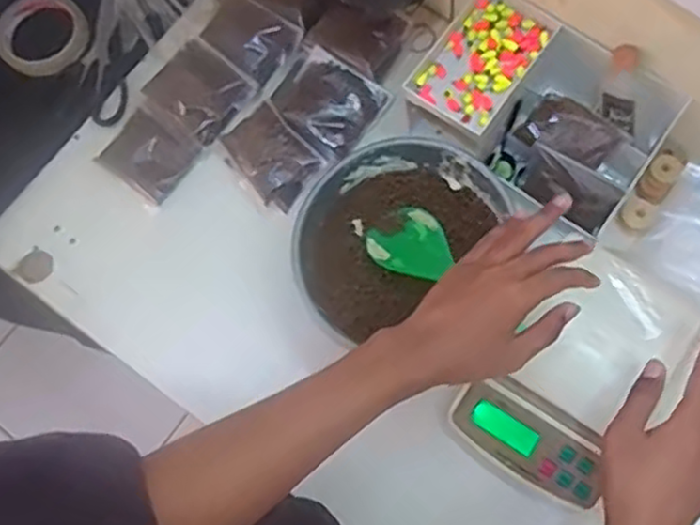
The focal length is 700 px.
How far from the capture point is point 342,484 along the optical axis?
64.0cm

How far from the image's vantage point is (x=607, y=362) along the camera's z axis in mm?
617

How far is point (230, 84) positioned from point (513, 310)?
42.5 cm

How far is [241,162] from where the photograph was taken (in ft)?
2.40

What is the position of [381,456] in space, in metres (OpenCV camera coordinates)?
(0.030, 0.177, 0.641)

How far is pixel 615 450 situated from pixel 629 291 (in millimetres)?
206

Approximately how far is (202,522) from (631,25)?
0.52 metres

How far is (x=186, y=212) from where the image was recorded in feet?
2.48

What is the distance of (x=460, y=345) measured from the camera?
0.47 meters

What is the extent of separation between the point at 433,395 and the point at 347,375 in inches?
7.83

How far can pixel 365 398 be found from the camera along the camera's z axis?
46.0 cm

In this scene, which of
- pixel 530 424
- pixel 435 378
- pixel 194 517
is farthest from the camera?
pixel 530 424

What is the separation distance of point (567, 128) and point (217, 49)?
0.38 metres

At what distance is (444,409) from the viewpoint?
63.7 cm

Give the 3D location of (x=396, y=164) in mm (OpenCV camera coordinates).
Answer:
(44, -93, 664)

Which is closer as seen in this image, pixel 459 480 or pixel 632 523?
pixel 632 523

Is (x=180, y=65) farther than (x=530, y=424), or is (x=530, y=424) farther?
(x=180, y=65)

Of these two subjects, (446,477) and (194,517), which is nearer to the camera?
(194,517)

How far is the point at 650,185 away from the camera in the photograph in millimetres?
666

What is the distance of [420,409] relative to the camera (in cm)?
63.9

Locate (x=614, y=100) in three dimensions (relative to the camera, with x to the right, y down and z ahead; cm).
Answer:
(24.8, -15.2, 63.4)

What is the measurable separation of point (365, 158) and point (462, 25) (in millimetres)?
167

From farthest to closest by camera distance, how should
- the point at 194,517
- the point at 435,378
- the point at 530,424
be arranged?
the point at 530,424
the point at 435,378
the point at 194,517
